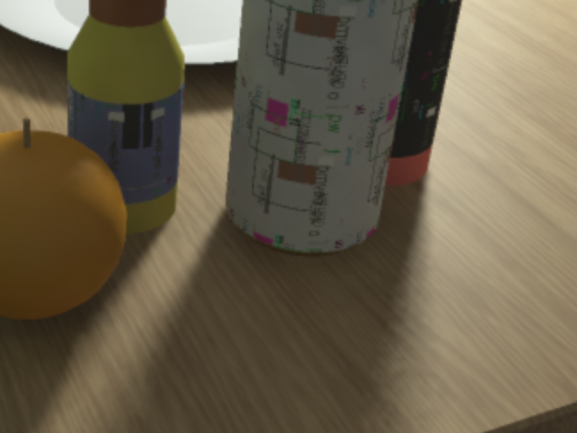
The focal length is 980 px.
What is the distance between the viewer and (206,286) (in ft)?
1.249

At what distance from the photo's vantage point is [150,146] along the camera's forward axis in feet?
1.260

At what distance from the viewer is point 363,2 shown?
34.1 centimetres

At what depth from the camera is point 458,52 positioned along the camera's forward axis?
596 millimetres

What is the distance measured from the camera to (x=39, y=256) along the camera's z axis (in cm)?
31.7

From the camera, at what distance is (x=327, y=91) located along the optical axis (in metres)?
0.358

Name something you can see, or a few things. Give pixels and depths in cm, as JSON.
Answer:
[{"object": "bottle", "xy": [130, 91], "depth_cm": 36.7}]

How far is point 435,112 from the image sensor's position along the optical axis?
449mm

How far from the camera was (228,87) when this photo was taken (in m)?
0.525
